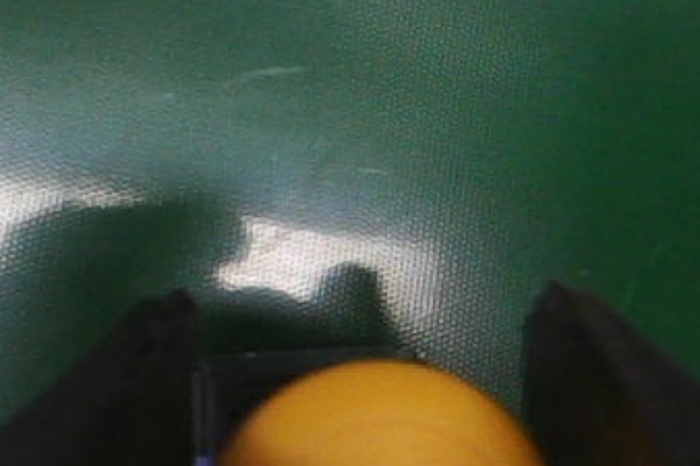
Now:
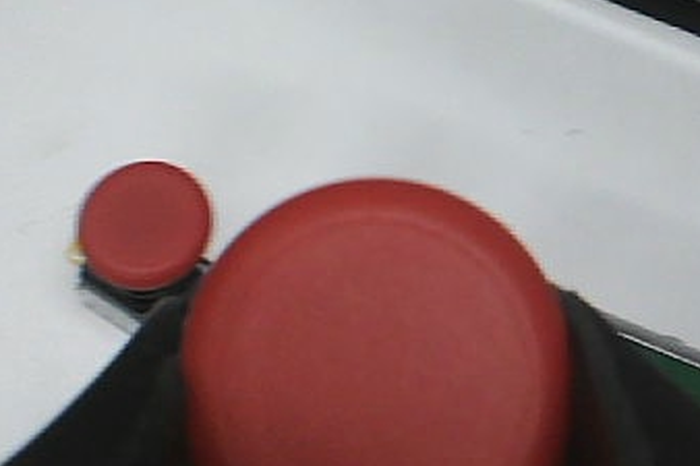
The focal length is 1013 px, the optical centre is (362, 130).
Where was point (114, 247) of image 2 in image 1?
out of view
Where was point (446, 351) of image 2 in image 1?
moved
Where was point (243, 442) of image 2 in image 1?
moved
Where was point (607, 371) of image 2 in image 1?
on the gripper
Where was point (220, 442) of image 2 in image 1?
moved
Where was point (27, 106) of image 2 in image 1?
out of view
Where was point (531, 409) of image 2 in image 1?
moved
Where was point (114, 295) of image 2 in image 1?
out of view
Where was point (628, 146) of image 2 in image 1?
out of view
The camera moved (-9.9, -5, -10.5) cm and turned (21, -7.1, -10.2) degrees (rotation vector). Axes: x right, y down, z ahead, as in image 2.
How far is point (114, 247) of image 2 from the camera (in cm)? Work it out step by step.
Same point in image 1: out of view, so can't triangulate
Estimated depth ≈ 28.3 cm
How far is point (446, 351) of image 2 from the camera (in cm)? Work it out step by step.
Same point in image 1: it moved, so can't triangulate
Estimated depth ≈ 10.3 cm
